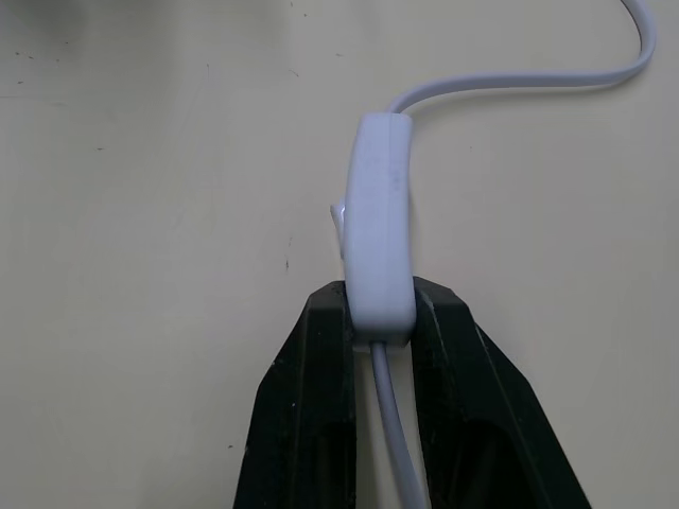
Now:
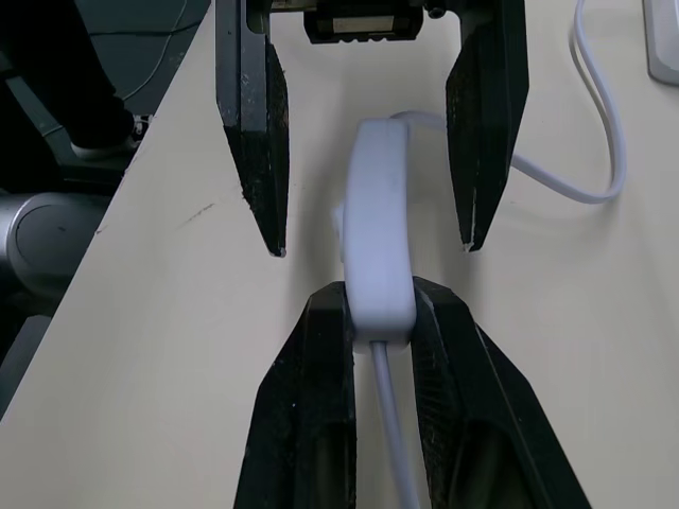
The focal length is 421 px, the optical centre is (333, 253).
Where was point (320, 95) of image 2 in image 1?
out of view
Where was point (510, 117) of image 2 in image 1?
moved
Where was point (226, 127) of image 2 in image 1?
moved
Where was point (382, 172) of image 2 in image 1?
moved
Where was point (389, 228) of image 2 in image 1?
moved
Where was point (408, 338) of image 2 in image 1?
on the gripper
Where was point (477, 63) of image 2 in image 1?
moved
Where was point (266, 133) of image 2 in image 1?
moved
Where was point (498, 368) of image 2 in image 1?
on the gripper
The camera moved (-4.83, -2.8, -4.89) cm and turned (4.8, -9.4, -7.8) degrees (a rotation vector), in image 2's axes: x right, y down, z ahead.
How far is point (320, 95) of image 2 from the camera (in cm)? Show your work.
Same point in image 1: out of view, so can't triangulate
Depth ≈ 22.8 cm
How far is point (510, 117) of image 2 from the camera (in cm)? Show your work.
Same point in image 1: it moved, so can't triangulate
Depth ≈ 10.2 cm
